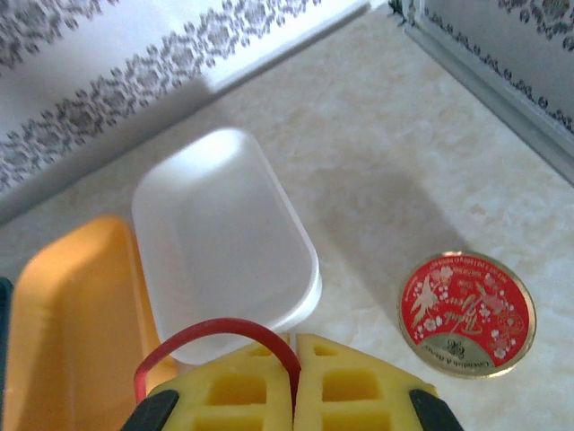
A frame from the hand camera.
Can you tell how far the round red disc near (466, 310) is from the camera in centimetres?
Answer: 27.1 centimeters
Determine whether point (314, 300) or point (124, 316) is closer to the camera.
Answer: Point (314, 300)
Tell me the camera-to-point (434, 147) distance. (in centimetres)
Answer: 38.6 centimeters
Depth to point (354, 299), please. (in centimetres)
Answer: 34.1 centimeters
